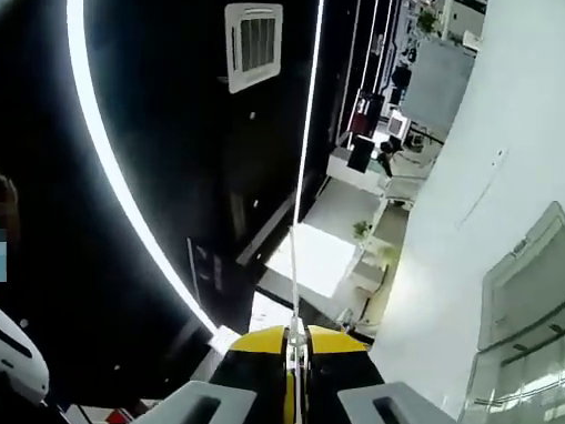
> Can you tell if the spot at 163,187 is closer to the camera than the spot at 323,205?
Yes.
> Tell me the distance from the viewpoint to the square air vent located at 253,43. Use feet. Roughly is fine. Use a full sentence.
The distance from the camera to the square air vent located at 253,43 is 7 feet.
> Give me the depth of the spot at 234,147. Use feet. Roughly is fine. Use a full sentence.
Seen from the camera, the spot at 234,147 lies at a depth of 9 feet.
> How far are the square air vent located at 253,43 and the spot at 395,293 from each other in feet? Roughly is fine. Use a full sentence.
A string stretched from the square air vent located at 253,43 to the spot at 395,293 would measure 9 feet.
